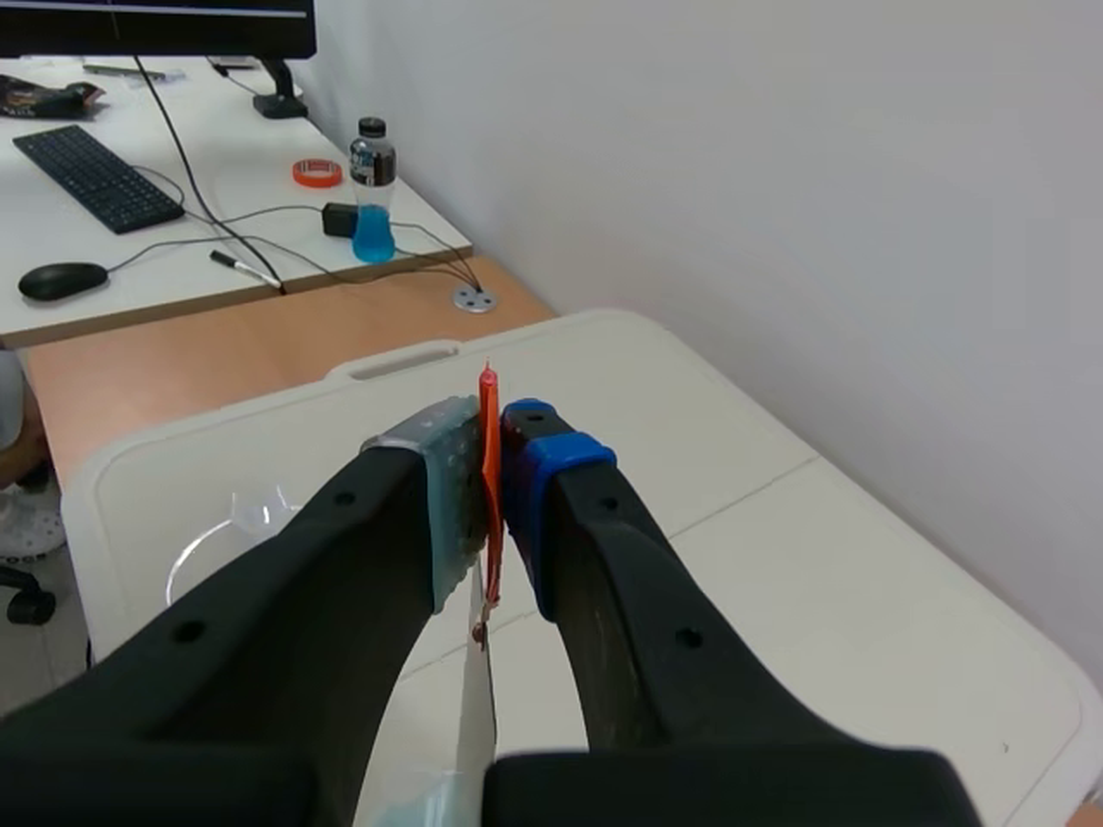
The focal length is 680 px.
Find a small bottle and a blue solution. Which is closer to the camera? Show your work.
Small bottle: at (373, 159), depth ~ 99.2 cm
Blue solution: at (373, 242), depth ~ 109.5 cm
Depths: 99.2 < 109.5
Closer: small bottle
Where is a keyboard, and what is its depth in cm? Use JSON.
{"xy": [109, 188], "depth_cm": 111.1}
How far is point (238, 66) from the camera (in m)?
1.660
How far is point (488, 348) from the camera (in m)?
0.635
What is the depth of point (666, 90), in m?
0.772
